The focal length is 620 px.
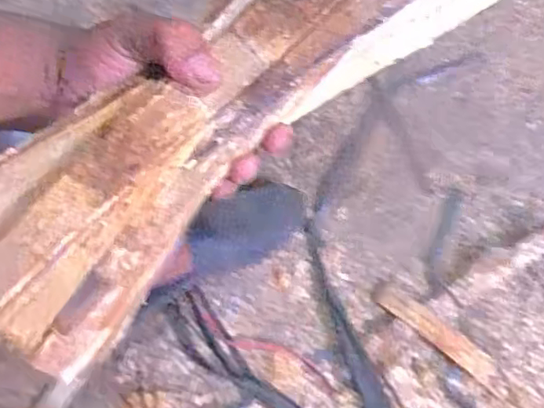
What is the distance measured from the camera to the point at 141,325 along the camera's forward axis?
2.689 ft

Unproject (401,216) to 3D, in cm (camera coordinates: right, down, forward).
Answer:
(17.9, 1.7, 83.7)

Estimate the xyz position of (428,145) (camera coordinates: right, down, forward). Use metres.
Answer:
(0.225, -0.083, 0.862)

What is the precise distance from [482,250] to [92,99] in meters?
0.581

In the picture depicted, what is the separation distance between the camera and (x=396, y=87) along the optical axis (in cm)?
91.2

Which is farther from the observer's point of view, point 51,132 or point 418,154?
point 418,154

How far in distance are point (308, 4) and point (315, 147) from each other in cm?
58.9

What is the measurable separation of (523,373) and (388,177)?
1.005 ft

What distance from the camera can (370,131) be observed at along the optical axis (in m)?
0.893

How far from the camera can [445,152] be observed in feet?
2.799

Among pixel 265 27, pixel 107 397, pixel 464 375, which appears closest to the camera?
pixel 265 27

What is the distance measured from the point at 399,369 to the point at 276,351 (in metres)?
0.151

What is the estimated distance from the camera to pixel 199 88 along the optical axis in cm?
32.0

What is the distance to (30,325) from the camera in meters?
0.341

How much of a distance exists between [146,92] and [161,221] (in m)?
0.068

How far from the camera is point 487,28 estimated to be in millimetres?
926

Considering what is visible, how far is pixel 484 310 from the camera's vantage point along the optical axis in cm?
75.1

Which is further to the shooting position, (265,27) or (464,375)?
(464,375)

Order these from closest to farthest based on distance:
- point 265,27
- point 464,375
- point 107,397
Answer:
point 265,27 → point 464,375 → point 107,397

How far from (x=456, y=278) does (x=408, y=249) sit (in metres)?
0.076

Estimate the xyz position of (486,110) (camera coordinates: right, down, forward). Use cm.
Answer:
(31.6, -13.7, 86.5)

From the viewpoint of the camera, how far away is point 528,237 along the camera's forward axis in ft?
2.527

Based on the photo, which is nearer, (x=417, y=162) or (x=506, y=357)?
(x=506, y=357)
